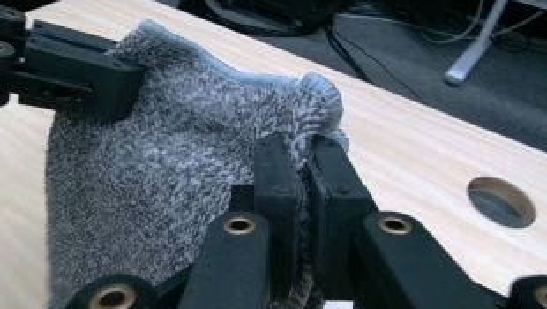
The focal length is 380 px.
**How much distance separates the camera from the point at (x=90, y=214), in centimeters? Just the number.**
14.7

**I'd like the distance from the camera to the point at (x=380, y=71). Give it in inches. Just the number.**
62.8

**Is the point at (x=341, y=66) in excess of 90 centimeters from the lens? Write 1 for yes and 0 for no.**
1

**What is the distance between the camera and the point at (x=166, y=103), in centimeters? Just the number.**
12.9

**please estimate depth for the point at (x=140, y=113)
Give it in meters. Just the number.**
0.133

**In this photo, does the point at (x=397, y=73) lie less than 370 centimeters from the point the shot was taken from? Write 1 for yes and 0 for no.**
1

